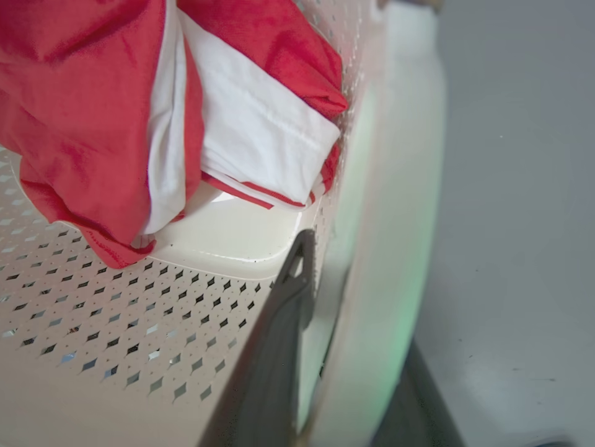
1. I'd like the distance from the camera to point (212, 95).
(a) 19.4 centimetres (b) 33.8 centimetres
a
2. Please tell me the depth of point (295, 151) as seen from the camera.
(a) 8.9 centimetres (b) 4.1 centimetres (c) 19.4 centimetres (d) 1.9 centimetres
c
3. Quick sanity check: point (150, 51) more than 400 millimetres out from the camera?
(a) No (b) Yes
a
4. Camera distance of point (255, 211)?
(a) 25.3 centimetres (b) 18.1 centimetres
a
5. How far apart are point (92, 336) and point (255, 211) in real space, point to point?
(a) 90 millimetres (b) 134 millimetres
b
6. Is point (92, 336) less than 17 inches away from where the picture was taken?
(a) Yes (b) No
a
